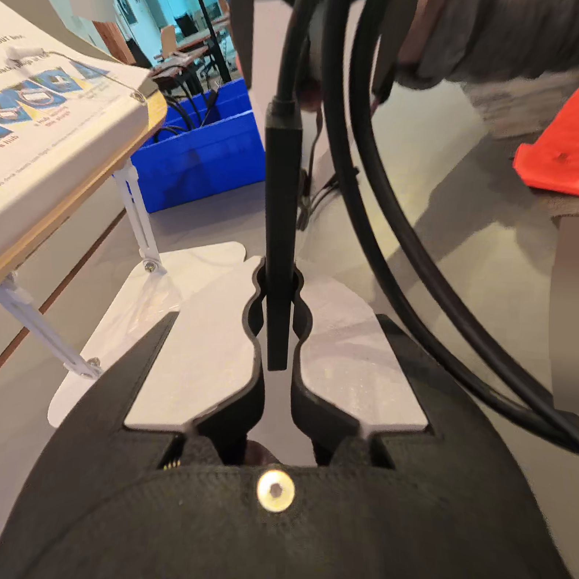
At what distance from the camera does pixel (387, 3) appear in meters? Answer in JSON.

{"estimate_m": 0.07}

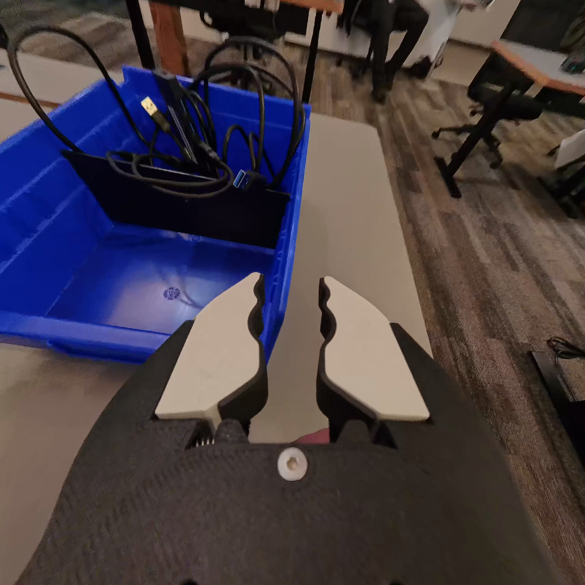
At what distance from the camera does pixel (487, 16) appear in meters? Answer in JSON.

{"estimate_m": 3.56}

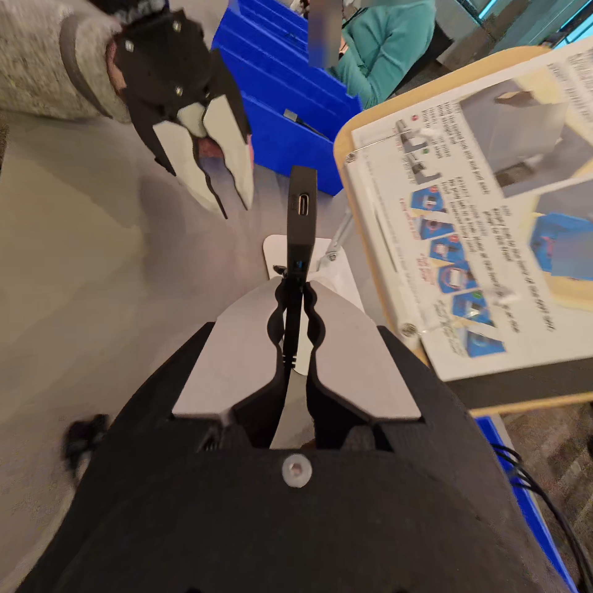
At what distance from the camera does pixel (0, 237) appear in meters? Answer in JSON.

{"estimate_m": 0.24}

